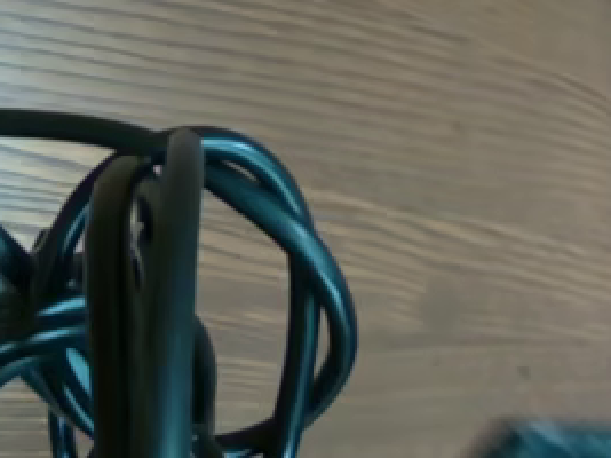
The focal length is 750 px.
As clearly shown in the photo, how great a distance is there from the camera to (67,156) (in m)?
0.31

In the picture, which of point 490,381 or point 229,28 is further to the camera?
point 490,381

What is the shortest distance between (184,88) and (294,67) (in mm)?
74

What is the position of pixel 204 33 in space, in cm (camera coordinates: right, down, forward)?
(-5.0, -9.6, 36.1)

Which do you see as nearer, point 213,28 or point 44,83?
point 44,83

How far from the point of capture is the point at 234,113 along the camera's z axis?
37.1 cm

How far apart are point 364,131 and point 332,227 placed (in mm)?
62

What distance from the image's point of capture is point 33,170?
11.60 inches

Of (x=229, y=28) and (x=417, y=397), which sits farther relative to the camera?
(x=417, y=397)

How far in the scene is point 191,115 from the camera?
35.2cm

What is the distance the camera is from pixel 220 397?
0.36 m

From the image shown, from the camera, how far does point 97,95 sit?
12.48 inches

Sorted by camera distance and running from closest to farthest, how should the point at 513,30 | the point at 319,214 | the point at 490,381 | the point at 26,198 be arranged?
the point at 26,198
the point at 319,214
the point at 490,381
the point at 513,30

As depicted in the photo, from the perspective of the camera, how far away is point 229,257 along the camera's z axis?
1.194 feet

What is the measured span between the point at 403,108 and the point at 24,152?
245 mm

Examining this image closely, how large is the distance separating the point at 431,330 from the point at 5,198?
0.27m

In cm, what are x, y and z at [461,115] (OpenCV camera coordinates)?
(9.7, -7.3, 50.0)

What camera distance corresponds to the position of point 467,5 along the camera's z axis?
51.2cm

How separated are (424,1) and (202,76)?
0.616ft

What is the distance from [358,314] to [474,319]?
10.5 cm

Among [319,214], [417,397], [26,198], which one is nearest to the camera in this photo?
[26,198]

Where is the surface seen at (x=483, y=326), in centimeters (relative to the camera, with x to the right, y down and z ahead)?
(10.9, 6.1, 50.2)

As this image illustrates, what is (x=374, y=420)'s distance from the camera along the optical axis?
0.43 metres
